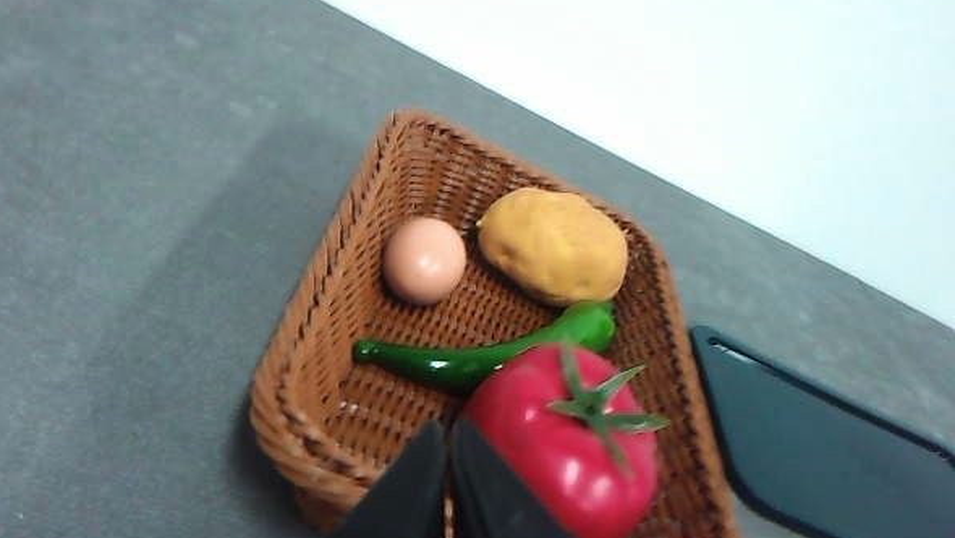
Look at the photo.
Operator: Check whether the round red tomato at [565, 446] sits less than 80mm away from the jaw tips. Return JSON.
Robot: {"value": false}
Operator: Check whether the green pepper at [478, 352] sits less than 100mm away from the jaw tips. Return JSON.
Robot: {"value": false}
